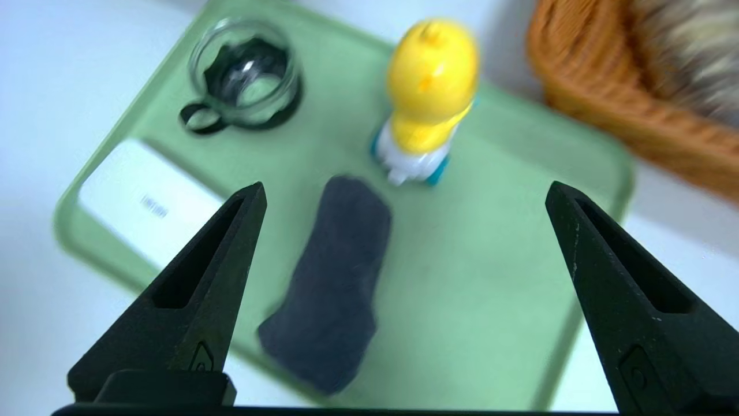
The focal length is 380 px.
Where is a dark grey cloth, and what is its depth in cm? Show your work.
Location: (316, 333)
Opposite edges: (295, 376), (379, 199)
Apparent size = sqrt((379 - 295)**2 + (376 - 199)**2) = 196 px
Real size ~ 11.7 cm
Distance from the camera = focal length * real size / apparent size = 380 * 11.7 / 196 = 22.7 cm
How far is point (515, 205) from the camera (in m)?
0.292
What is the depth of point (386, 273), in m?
0.281
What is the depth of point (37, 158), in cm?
31.4
